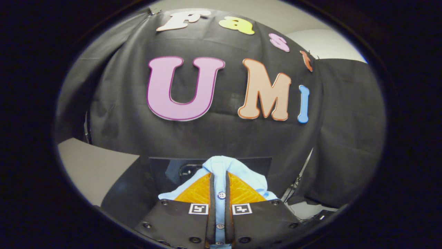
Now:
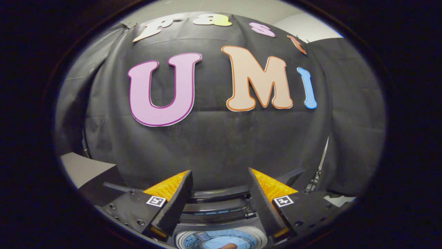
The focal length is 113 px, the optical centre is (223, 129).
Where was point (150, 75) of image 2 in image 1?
[173, 72]
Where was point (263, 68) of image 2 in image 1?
[271, 84]
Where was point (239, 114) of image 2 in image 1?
[244, 120]
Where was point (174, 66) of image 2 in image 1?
[198, 68]
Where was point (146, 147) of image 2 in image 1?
[157, 138]
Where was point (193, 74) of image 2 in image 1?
[215, 80]
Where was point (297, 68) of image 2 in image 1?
[300, 86]
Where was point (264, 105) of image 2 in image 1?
[265, 116]
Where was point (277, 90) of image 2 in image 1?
[278, 104]
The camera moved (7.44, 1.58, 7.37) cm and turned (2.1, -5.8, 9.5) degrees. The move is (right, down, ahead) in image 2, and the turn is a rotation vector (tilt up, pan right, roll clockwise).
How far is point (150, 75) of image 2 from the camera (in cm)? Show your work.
Match in image 1: (173, 72)
Lens distortion: too large to triangulate
Estimated depth: about 30.5 cm
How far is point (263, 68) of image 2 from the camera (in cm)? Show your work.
Match in image 1: (271, 84)
Lens distortion: too large to triangulate
Estimated depth: about 38.4 cm
